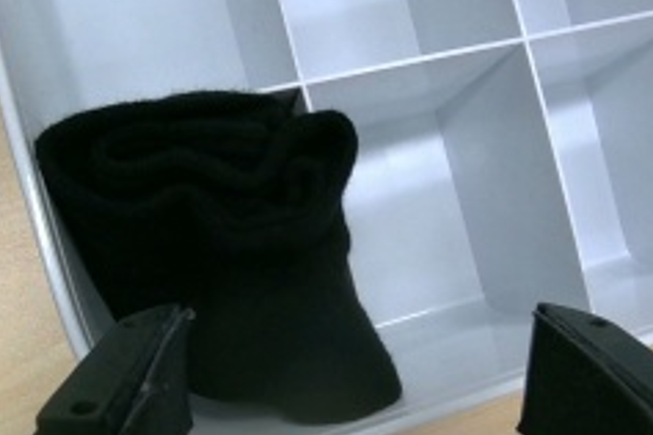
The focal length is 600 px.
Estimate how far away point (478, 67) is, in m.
0.170
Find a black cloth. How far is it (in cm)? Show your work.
Pixel: (197, 177)
Opposite edges: (187, 94), (242, 401)
Span in pixels = √((242 - 187)² + (401 - 94)²) = 312 px
True span ≈ 6.7 cm
Depth = focal length × true span / span in pixels = 600 × 6.7 / 312 = 12.9 cm
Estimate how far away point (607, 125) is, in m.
0.218
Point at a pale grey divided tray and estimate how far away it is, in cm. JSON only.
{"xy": [621, 166], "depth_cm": 21.8}
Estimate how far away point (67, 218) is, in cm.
11.6
